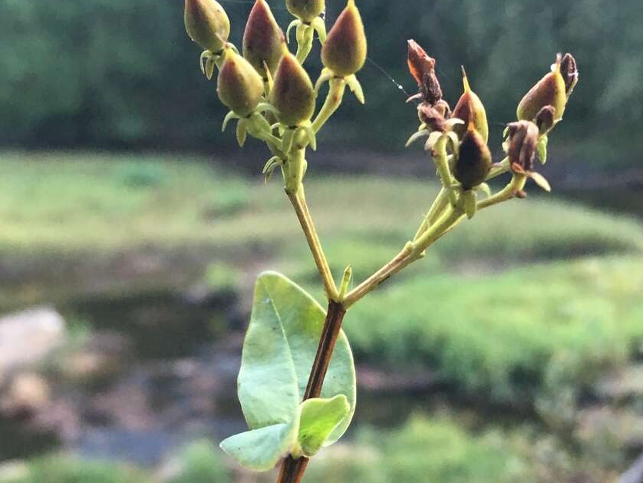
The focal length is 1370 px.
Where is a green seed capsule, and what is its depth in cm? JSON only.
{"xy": [262, 35], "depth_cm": 19.6}
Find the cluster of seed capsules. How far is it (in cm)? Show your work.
Location: (344, 53)
Opposite edges: (184, 24), (545, 150)
Apparent size = sqrt((545 - 184)**2 + (150 - 24)**2) = 382 px
Actual size ~ 5.5 cm
Depth = focal length * actual size / apparent size = 1370 * 5.5 / 382 = 19.7 cm
